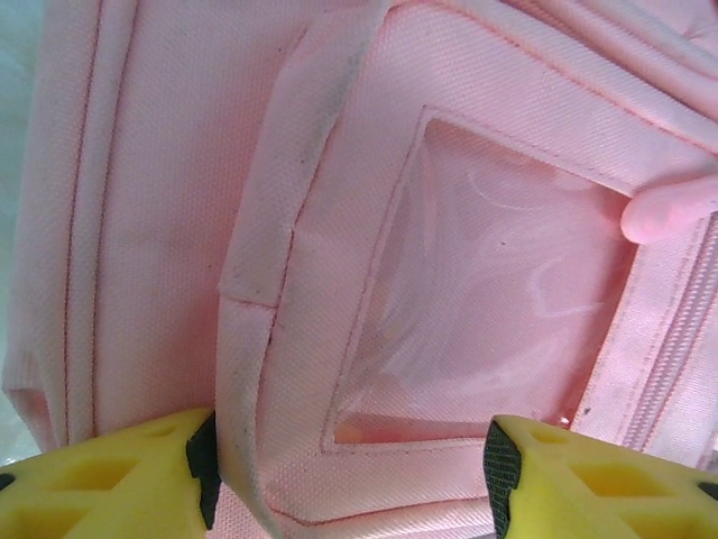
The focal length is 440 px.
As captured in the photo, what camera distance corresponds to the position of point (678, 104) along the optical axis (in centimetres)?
10.9

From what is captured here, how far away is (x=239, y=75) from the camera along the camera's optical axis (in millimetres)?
76

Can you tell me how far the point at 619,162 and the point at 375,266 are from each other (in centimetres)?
7.1

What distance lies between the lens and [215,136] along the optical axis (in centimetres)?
7.7

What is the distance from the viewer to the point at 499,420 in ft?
0.287

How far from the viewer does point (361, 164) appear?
0.256ft

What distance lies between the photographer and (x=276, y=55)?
0.077 meters

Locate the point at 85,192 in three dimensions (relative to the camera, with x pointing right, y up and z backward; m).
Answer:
(-0.043, 0.013, -0.071)

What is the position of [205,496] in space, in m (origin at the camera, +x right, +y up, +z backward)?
(-0.028, -0.043, -0.084)

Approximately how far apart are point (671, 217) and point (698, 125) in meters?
0.025

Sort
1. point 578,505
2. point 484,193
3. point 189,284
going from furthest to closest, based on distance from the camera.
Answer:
point 484,193, point 189,284, point 578,505

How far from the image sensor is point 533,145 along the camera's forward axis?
0.095m

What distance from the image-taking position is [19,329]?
0.243 ft

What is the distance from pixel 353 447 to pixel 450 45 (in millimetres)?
82

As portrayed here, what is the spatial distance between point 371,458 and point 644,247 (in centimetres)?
9.2

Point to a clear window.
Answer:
(494,292)

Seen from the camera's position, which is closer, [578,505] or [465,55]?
[578,505]

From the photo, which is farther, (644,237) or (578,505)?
(644,237)
